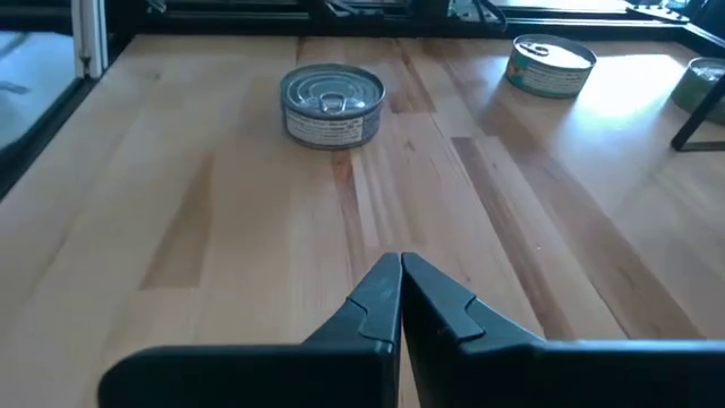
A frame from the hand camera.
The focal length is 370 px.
depth of the printed side label at x=324, y=130 Answer: 285 millimetres
Could you estimate how much farther the spot at x=342, y=113 is from the camera than the spot at x=331, y=329? Answer: 217 millimetres
the depth at the spot at x=508, y=40? Answer: 488 millimetres
How much distance lies between the printed side label at x=324, y=130 and the spot at x=421, y=95, point to point? Answer: 129 millimetres
